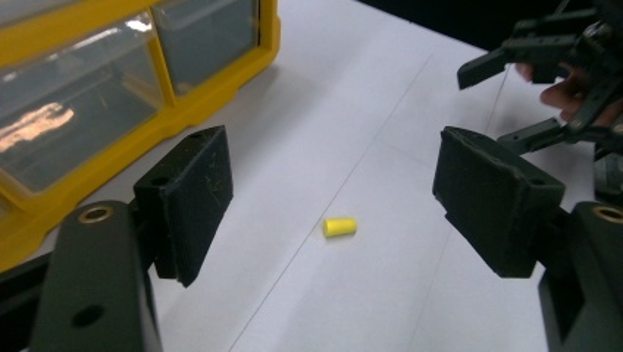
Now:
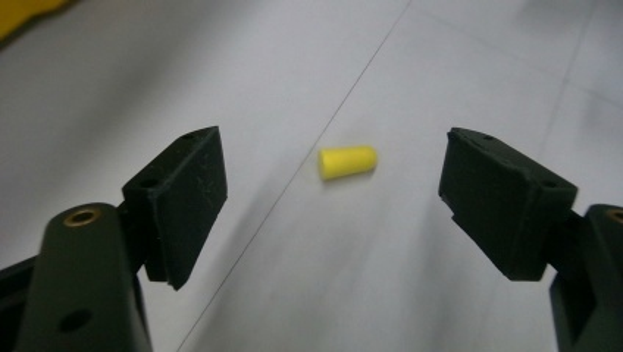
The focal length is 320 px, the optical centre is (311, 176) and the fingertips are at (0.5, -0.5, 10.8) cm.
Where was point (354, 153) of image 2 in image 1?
[345, 221]
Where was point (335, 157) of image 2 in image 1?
[334, 223]
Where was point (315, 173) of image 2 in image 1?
[321, 233]
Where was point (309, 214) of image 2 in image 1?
[317, 257]
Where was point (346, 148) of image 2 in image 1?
[340, 218]
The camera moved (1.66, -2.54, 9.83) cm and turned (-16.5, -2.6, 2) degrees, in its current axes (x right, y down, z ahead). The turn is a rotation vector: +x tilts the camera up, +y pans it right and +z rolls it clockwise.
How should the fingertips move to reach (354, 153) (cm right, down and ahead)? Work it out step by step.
Match in image 1: (345, 221)
Lens distortion: small
With the camera's turn undone = (345, 221) rotated by (16.5, 2.6, -2) degrees = (360, 127)
Shift in y = 127 − 153 = -26 px
Pixels from centre = 127 − 176 = -49 px
Depth = (focal length × move down − pixels from centre × move ahead) ÷ shift = (320 × (-2.54) − (-49) × 9.83) ÷ (-26) = (-812.8 − (-481.67)) ÷ (-26) = -331.13 ÷ (-26) = 12.7 cm
Right of the camera = (x − centre x) × depth ÷ focal length = (354 − 311) × 12.7 ÷ 320 = 1.7 cm
Down from the camera = (y − centre y) × depth ÷ focal length = (153 − 176) × 12.7 ÷ 320 = -0.9 cm
Offset = (right, down, depth) − fingertips = (1.7, -0.9, 12.7) − (0.5, -0.5, 10.8) = (1.2, -0.4, 1.9) cm
Between the fingers? no
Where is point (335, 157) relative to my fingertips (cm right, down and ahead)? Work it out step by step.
Match in image 1: (334, 223)
Lens distortion: small
With the camera's turn undone = (334, 223) rotated by (16.5, 2.6, -2) degrees = (349, 129)
Shift in y = 129 − 157 = -28 px
Pixels from centre = 129 − 176 = -47 px
Depth = (focal length × move down − pixels from centre × move ahead) ÷ shift = (320 × (-2.54) − (-47) × 9.83) ÷ (-28) = (-812.8 − (-462.01)) ÷ (-28) = -350.79 ÷ (-28) = 12.5 cm
Right of the camera = (x − centre x) × depth ÷ focal length = (335 − 311) × 12.5 ÷ 320 = 0.9 cm
Down from the camera = (y − centre y) × depth ÷ focal length = (157 − 176) × 12.5 ÷ 320 = -0.7 cm
Offset = (right, down, depth) − fingertips = (0.9, -0.7, 12.5) − (0.5, -0.5, 10.8) = (0.4, -0.2, 1.7) cm
Between the fingers? no
